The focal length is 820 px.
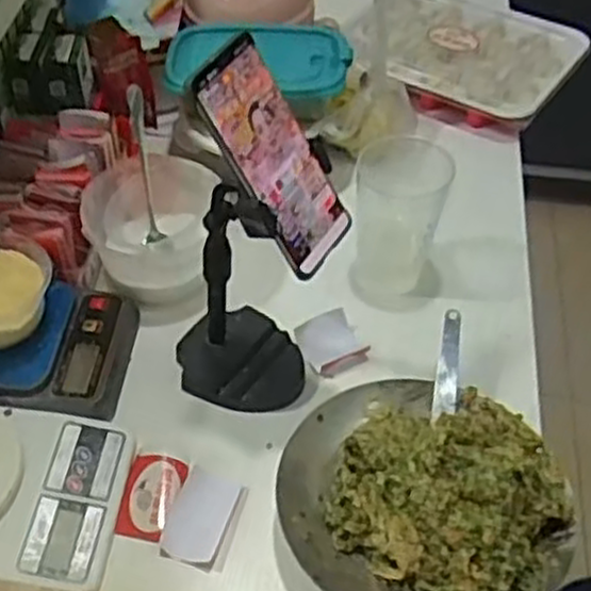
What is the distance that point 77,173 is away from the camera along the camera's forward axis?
842 millimetres

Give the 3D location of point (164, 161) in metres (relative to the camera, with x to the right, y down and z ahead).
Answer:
(-0.135, -0.137, 0.857)

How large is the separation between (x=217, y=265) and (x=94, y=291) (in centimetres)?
16.9

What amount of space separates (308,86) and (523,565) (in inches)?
20.41

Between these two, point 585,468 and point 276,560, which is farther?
point 585,468

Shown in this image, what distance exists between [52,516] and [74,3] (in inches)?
25.49

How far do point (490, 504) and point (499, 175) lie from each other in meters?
0.542

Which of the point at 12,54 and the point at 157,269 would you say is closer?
the point at 157,269

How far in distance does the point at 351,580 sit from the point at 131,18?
2.357 feet

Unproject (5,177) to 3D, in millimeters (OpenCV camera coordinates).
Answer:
(-299, -122, 844)

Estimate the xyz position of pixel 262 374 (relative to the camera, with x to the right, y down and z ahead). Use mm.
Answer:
(-31, 74, 764)

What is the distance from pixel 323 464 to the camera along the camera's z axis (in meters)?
0.670

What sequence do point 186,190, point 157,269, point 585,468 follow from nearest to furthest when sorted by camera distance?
1. point 157,269
2. point 186,190
3. point 585,468

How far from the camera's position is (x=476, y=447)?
25.01 inches

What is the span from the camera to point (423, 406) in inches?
28.09

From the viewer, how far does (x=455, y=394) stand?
2.349ft

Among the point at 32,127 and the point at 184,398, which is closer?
the point at 184,398

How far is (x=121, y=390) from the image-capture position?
2.438 feet

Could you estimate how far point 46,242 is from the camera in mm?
760

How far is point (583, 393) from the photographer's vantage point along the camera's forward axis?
5.683 ft

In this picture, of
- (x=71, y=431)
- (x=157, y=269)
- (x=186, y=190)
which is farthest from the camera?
(x=186, y=190)

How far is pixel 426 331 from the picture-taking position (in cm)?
81.3

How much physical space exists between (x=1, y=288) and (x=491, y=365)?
1.614 feet
